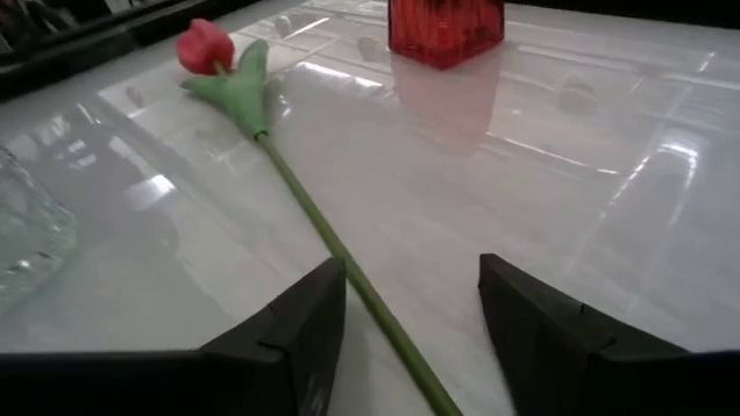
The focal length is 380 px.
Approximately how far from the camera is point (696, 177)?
0.393 ft

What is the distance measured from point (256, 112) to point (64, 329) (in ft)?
0.375

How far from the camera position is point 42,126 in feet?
0.767

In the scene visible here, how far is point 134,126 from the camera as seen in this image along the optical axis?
21.5 centimetres

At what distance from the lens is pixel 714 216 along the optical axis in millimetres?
108

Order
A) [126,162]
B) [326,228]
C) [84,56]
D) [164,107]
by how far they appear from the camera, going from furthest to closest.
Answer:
[84,56]
[164,107]
[126,162]
[326,228]

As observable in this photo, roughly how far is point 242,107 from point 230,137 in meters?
0.016

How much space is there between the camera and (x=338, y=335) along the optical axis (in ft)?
0.295

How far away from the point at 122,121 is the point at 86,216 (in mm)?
87

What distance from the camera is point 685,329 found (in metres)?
0.087

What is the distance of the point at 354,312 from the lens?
4.14 inches

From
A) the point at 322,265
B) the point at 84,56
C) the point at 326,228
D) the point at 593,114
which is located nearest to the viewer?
the point at 322,265

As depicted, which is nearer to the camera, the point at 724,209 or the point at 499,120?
the point at 724,209

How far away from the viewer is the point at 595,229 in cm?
11.2

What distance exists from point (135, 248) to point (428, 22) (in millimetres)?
172

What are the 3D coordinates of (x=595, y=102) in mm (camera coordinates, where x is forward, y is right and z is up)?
(159, 97, 45)

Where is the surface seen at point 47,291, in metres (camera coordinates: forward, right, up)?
(0.131, -0.112, -0.029)

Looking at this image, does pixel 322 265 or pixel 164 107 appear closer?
pixel 322 265

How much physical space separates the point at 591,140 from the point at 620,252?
56mm

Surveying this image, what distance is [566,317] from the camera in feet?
0.222

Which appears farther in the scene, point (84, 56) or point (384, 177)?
point (84, 56)

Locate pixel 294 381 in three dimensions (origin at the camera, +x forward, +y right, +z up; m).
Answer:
(0.062, -0.012, -0.029)

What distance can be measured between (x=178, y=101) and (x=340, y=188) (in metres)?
0.146
